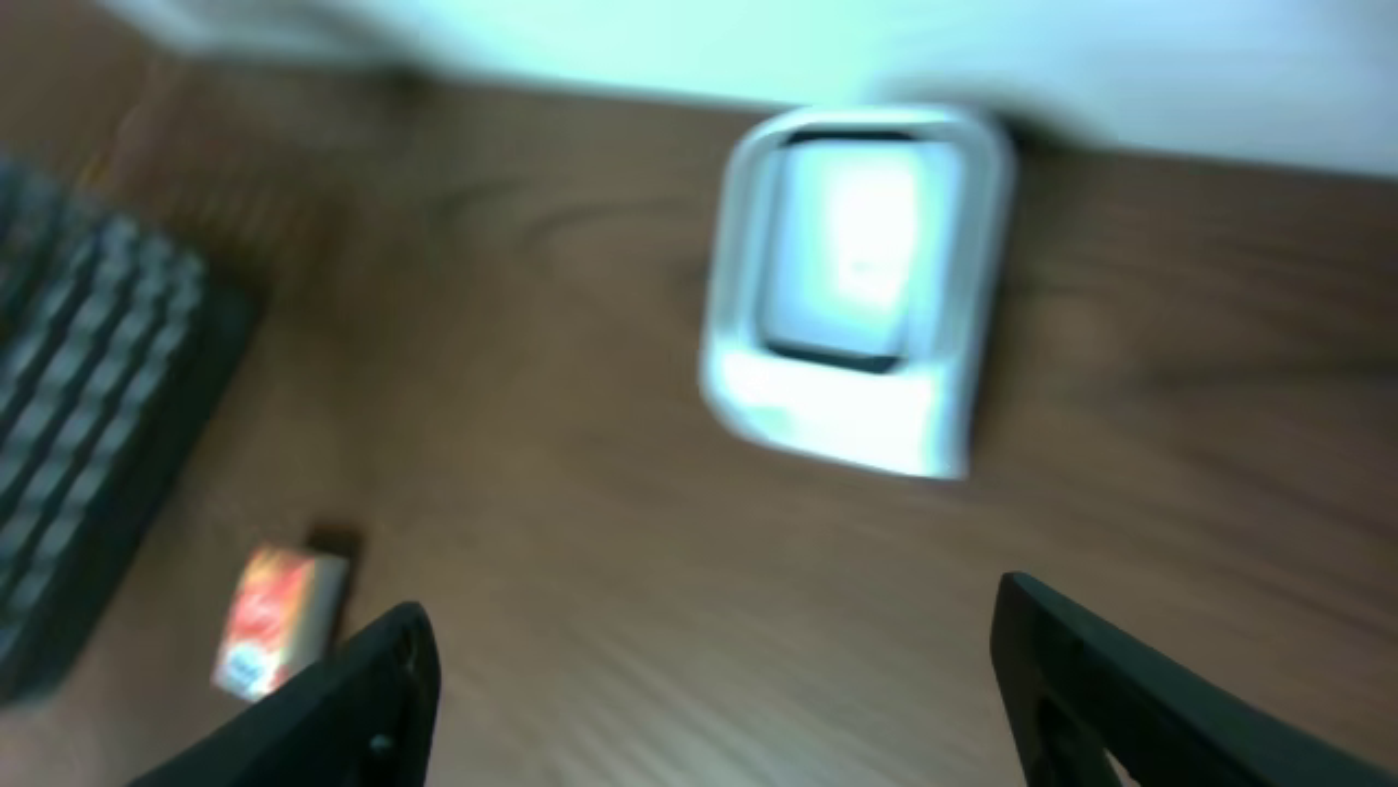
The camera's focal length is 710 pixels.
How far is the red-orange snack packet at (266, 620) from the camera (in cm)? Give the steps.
Real size ≈ 5.7 cm
Edges: (230, 610), (326, 638)
Apparent size = √((326 − 230)² + (638 − 610)²) = 100 px
Depth = focal length × real size ÷ apparent size = 710 × 5.7 ÷ 100 = 40.5 cm
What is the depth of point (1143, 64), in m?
0.25
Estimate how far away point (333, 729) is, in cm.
6.9
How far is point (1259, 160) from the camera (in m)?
0.27
